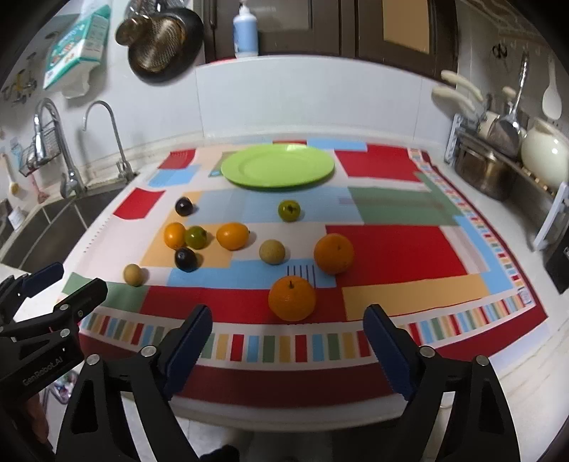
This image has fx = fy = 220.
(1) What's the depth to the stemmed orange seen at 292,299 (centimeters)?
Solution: Around 17 centimeters
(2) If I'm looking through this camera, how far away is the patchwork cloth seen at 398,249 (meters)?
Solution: Around 0.25 meters
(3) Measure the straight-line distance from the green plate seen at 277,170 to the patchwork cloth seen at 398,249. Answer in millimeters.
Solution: Around 267 millimeters
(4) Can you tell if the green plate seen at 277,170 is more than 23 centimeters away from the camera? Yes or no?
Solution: Yes
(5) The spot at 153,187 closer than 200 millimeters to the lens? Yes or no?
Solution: No
